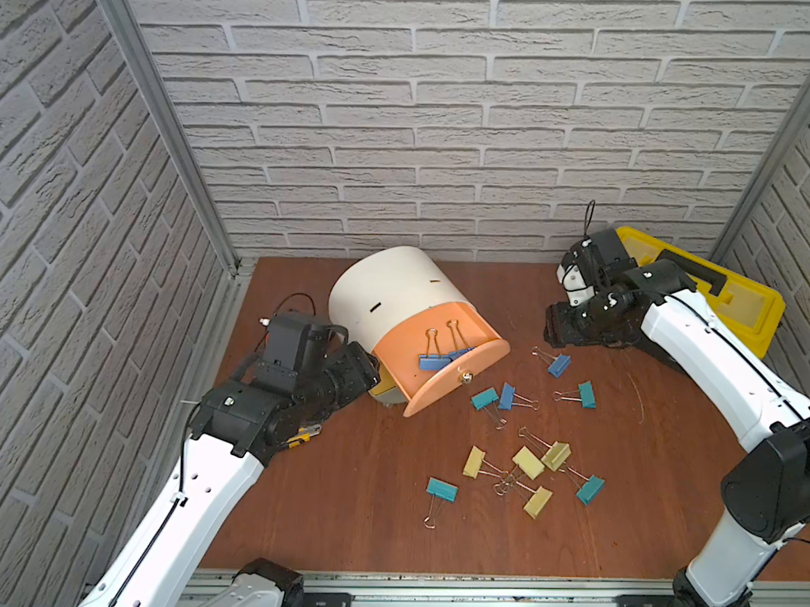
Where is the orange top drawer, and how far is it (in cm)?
(400, 354), 84.3 cm
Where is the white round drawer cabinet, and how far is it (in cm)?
(386, 286), 90.3 cm
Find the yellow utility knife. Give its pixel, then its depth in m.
(305, 434), 0.935 m
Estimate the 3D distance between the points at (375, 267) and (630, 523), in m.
0.622
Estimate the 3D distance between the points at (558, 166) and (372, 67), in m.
0.425
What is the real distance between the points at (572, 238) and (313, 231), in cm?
62.4
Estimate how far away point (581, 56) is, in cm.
88.7
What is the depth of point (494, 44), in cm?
87.0
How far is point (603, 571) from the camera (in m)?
0.807
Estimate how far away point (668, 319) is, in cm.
55.6
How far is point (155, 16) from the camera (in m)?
0.836
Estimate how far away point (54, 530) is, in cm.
71.5
